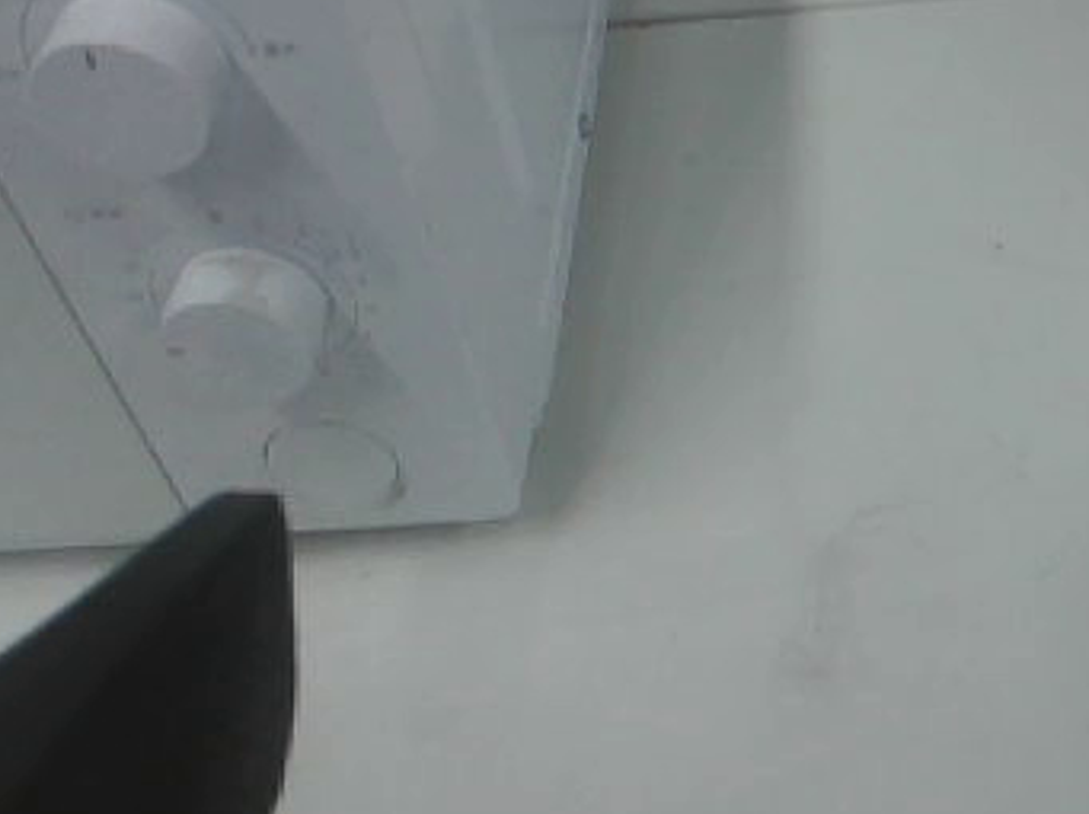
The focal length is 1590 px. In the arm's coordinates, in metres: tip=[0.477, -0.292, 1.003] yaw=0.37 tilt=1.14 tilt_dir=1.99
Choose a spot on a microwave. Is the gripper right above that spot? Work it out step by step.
Microwave: pixel (145, 119)
Going straight down, the gripper lands: below the image
Offset right in the image: about -0.134 m
Offset up in the image: about 0.181 m
Image right, in the arm's axes = (cos(yaw), sin(yaw)) = (cos(0.37), sin(0.37)) = (0.932, 0.362)
Image up, in the arm's axes = (-sin(yaw), cos(yaw)) = (-0.362, 0.932)
Move = offset right * image right + offset up * image up = -0.134 * (0.932, 0.362) + 0.181 * (-0.362, 0.932) = (-0.190, 0.120) m
Goal = tip + move = (0.477, -0.292) + (-0.190, 0.120) = (0.287, -0.172) m
Length of the move = sqrt((-0.190)^2 + 0.120^2) = 0.225 m
Lined up (within 0.02 m)? 0.225 >= 0.02, so no
